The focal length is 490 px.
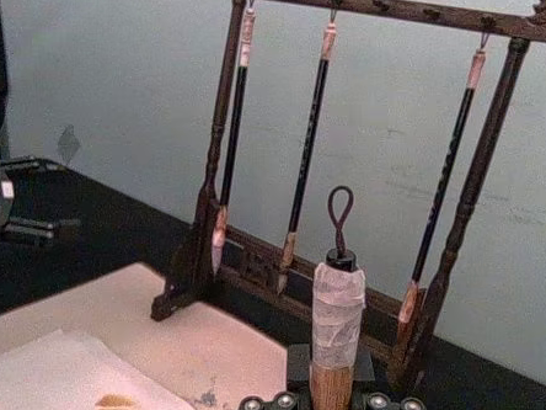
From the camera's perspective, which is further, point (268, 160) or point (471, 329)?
point (268, 160)

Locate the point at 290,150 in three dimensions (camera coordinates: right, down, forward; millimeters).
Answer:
(24, -71, 636)

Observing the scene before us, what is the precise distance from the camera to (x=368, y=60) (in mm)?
548

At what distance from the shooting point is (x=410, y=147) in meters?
0.539

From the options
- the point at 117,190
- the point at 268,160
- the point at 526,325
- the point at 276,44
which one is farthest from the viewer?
the point at 117,190

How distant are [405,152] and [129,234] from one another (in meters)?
0.403

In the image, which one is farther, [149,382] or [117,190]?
[117,190]

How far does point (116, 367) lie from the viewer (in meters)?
0.439

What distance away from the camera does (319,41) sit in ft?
1.899

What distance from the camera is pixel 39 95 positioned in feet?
3.064

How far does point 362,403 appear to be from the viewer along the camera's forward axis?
0.137 meters

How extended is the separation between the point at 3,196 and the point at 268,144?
1.067 ft

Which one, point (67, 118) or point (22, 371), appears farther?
point (67, 118)

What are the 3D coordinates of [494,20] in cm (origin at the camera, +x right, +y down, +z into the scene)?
(15.0, -12.5, 31.5)

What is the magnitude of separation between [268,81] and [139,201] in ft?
1.077

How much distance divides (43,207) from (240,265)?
405mm

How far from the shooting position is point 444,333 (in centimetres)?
56.0

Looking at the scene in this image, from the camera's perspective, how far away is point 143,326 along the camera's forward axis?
50.5 centimetres

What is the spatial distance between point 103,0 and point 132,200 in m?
0.320

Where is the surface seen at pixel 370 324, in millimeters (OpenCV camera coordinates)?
(117, 143, 573)

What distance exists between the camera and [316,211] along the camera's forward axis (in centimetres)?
63.1

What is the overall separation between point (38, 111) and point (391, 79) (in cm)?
71.1

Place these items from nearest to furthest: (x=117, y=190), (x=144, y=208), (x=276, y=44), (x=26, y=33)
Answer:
(x=276, y=44) < (x=144, y=208) < (x=117, y=190) < (x=26, y=33)
